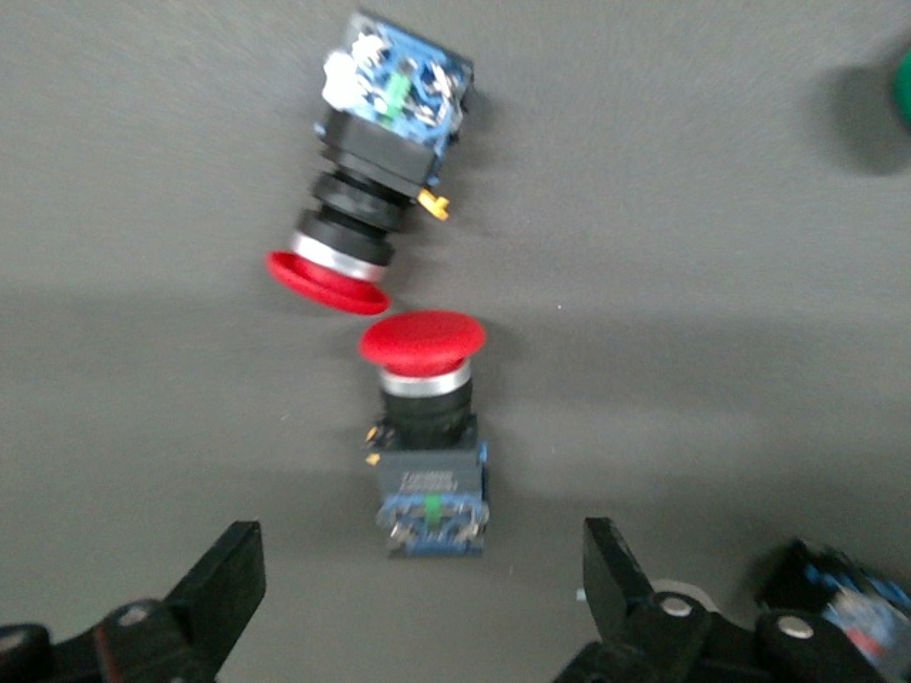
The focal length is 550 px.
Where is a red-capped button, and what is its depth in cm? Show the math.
Position in the image: (422, 342)
Endpoints: (360, 343), (483, 343)
Size in pixels = 483 − 360 = 123 px
Real size ≈ 3.8 cm
Depth = focal length × real size / size in pixels = 550 × 3.8 / 123 = 17.0 cm
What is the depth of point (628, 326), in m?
0.190
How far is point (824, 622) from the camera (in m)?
0.097
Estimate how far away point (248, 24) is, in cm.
16.6
